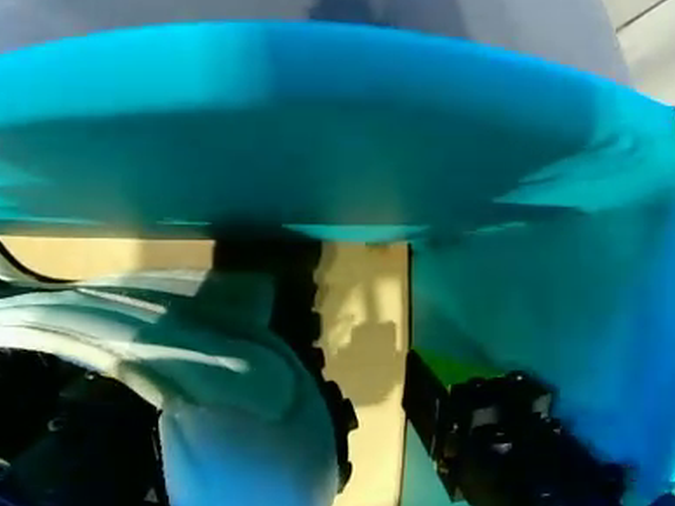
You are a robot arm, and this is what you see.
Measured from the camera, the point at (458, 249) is 128 mm away.
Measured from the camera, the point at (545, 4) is 198 mm away.
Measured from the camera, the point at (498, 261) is 105 mm away.
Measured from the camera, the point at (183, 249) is 149 mm away.
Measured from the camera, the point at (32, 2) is 133 mm away.
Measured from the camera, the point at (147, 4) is 149 mm away.
